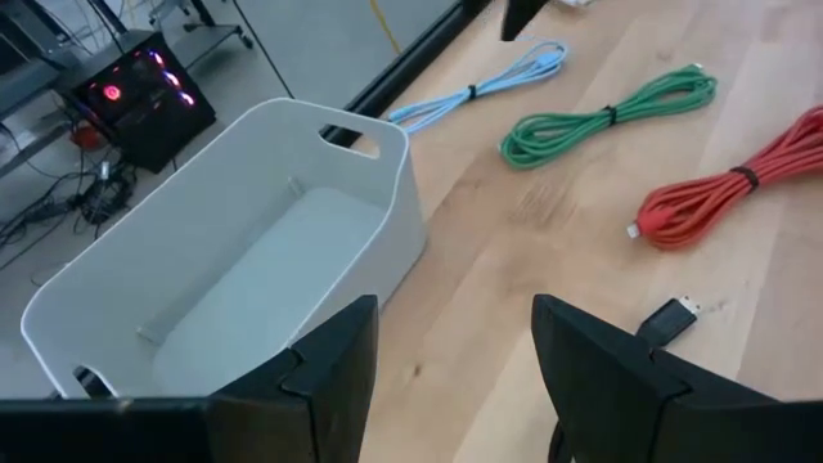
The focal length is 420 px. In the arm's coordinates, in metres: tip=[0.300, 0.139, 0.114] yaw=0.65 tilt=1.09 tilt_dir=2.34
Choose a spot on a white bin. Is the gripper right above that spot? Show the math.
White bin: pixel (244, 263)
Where the gripper would land: (492, 441)
Offset right in the image ≈ -0.166 m
Offset up in the image ≈ 0.131 m
Image right, in the arm's axes = (cos(yaw), sin(yaw)) = (cos(0.65), sin(0.65)) = (0.796, 0.605)
Image up, in the arm's axes = (-sin(yaw), cos(yaw)) = (-0.605, 0.796)
Move = offset right · image right + offset up · image up = -0.166 · (0.796, 0.605) + 0.131 · (-0.605, 0.796) = (-0.211, 0.004) m
Target = tip + move = (0.300, 0.139) + (-0.211, 0.004) = (0.089, 0.143) m
Distance to move = √((-0.211)² + 0.004²) = 0.211 m
Lined up (within 0.02 m)? 0.211 ≥ 0.02, so no
